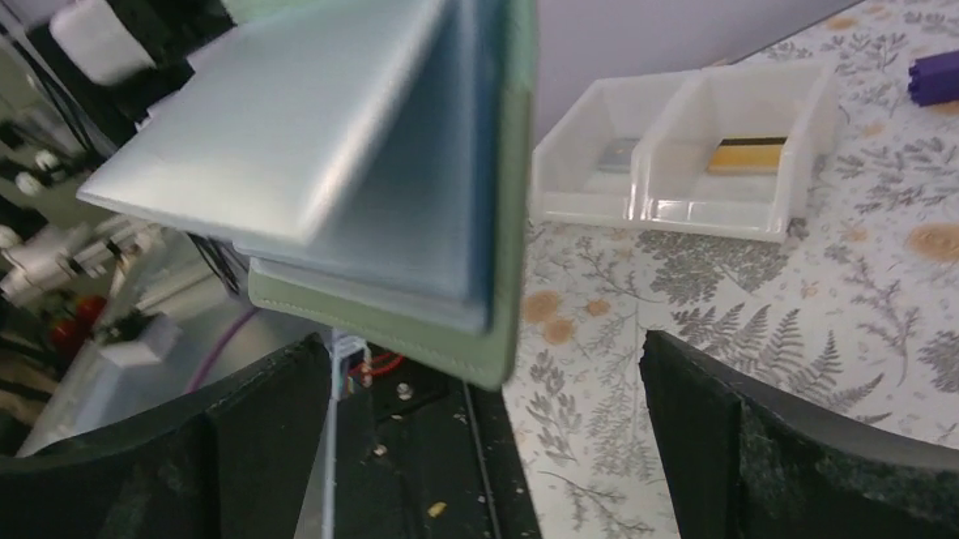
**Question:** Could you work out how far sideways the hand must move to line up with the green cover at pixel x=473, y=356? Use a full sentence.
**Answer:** The left/right gap between the gripper fingers and the green cover at pixel x=473, y=356 measures 0.2cm left.

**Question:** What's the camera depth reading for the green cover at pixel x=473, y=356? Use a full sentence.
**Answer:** The green cover at pixel x=473, y=356 sits 11.3cm from the camera.

